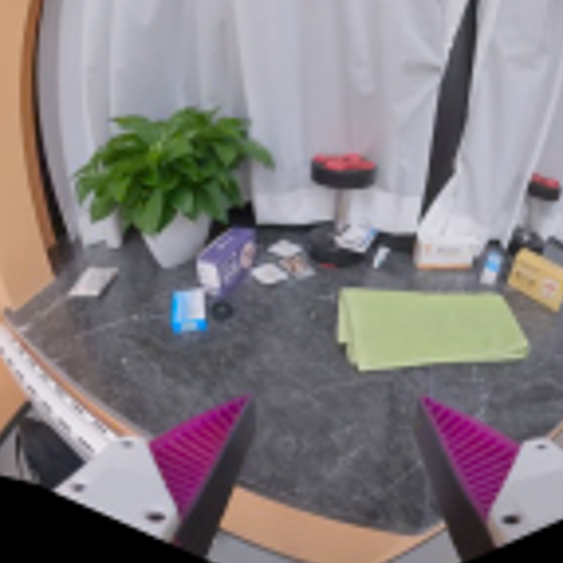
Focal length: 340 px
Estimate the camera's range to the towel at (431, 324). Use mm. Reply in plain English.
Relative to the camera, the towel at (431, 324) sits at a depth of 668mm.
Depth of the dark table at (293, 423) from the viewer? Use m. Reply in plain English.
Looking through the camera, the dark table at (293, 423) is about 0.518m away.
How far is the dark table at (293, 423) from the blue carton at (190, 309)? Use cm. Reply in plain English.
The distance separating the dark table at (293, 423) and the blue carton at (190, 309) is roughly 33.4cm.
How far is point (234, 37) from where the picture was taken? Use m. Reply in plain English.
Looking through the camera, point (234, 37) is about 0.632m away.
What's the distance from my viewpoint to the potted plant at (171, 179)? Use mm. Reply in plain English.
In camera coordinates, the potted plant at (171, 179) has a depth of 681mm.
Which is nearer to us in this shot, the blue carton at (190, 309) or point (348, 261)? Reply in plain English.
Depth-wise, of the blue carton at (190, 309) and point (348, 261), the nearer is the blue carton at (190, 309).
